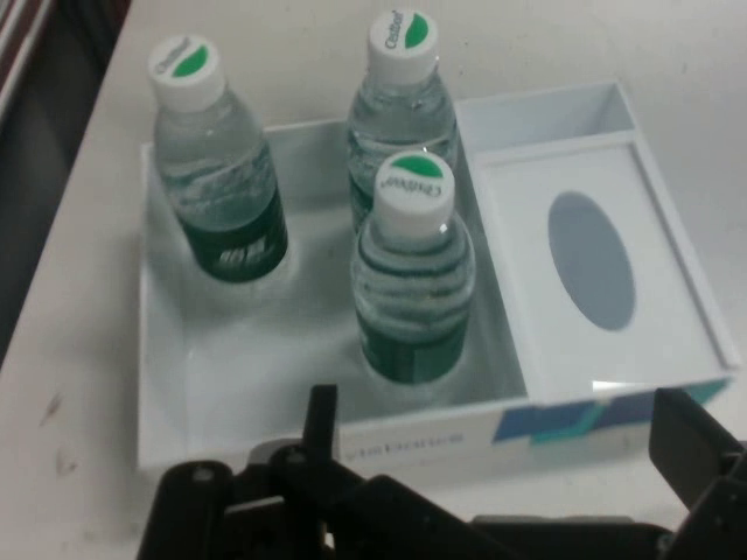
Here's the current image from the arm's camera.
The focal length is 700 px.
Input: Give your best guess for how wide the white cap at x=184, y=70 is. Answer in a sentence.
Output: That'd be about 3.0 centimeters.
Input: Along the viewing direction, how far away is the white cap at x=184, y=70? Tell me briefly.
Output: 31.1 centimeters from the camera.
